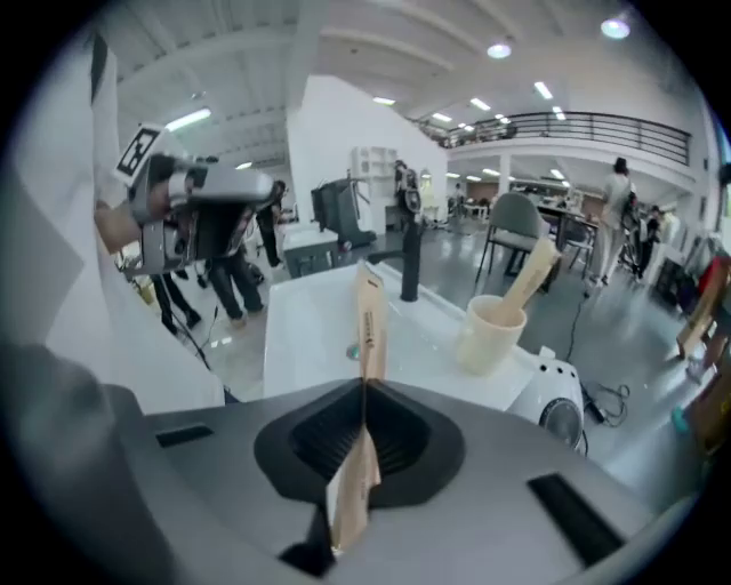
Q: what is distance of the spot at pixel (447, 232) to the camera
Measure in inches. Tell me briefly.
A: Its depth is about 142.8 in.
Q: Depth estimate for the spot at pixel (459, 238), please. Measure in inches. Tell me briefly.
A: The camera is 123.0 in from the spot at pixel (459, 238).
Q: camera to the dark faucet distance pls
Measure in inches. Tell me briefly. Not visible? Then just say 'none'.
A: Looks like 14.5 in.
